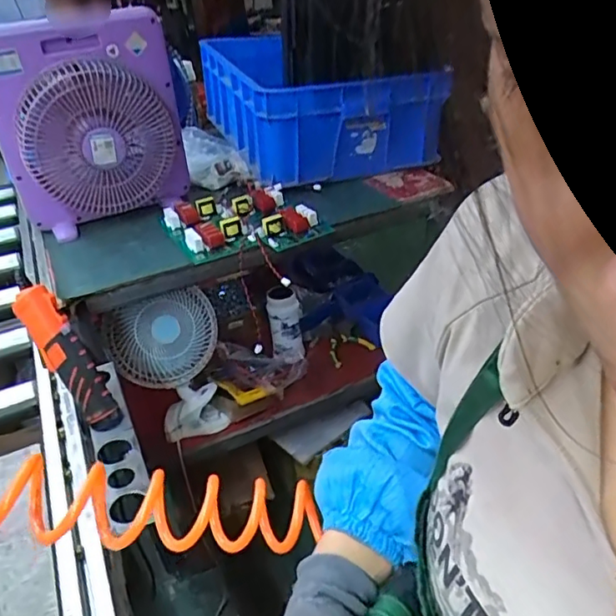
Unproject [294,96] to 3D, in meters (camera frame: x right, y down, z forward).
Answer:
(-0.026, -0.397, 1.031)

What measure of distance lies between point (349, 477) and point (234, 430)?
776 millimetres

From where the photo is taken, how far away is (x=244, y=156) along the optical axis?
117.8 centimetres

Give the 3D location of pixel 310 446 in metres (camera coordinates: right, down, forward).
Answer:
(0.007, 0.331, 1.309)

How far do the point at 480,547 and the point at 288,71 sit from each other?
101.9 centimetres

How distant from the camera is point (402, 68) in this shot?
1.090 m

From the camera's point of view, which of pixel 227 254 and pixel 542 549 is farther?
pixel 227 254

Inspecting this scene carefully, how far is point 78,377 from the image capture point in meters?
0.667

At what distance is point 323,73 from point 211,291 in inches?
24.27

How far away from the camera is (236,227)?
3.158 feet

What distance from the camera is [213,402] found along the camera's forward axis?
3.697ft

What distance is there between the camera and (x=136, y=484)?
23.94 inches

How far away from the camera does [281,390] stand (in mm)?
1172

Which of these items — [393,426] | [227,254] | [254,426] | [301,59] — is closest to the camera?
[393,426]

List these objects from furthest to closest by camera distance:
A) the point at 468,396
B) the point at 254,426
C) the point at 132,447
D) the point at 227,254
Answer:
the point at 254,426, the point at 227,254, the point at 132,447, the point at 468,396

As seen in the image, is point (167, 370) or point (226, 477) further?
point (226, 477)

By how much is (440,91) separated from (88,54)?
0.674 meters

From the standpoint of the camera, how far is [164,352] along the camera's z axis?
1025 millimetres

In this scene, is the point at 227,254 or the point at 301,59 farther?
the point at 301,59

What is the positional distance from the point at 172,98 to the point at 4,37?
28.9 centimetres

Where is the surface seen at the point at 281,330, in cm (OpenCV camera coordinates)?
(-6.0, 5.1, 125.8)

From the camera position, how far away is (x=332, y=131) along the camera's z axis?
3.569ft

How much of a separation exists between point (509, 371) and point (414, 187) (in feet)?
3.105
